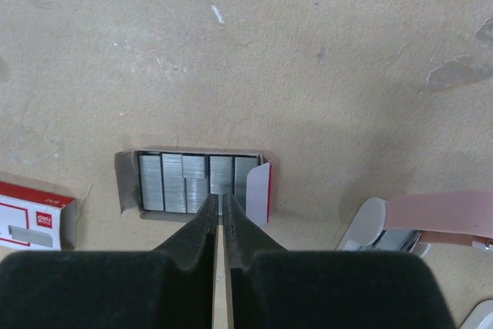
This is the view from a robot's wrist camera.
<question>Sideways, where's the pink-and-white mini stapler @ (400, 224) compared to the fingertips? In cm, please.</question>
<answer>Right 8.0 centimetres.</answer>
